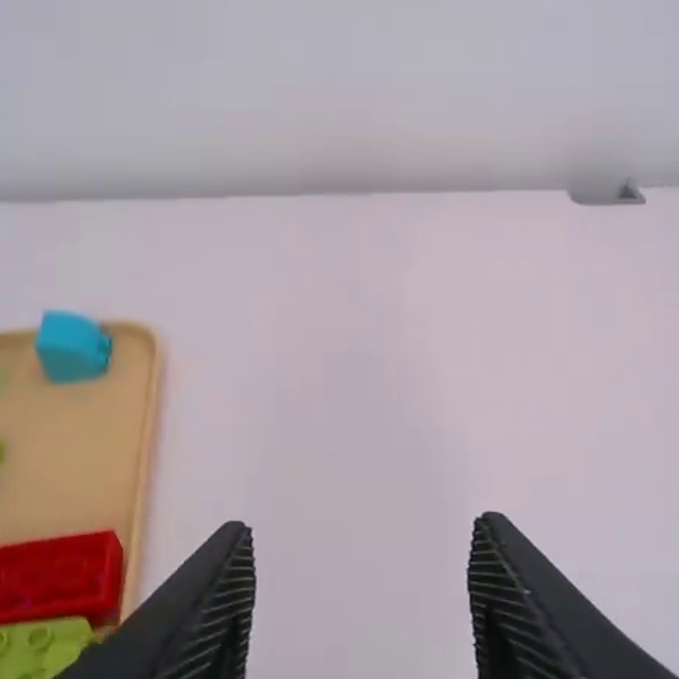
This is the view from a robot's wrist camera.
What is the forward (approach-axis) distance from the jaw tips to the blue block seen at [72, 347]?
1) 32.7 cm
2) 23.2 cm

2)

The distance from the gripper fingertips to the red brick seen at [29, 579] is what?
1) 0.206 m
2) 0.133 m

1)

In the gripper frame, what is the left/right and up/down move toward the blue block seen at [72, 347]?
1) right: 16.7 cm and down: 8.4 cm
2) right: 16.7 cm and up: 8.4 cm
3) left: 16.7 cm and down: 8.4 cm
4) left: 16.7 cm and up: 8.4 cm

3)

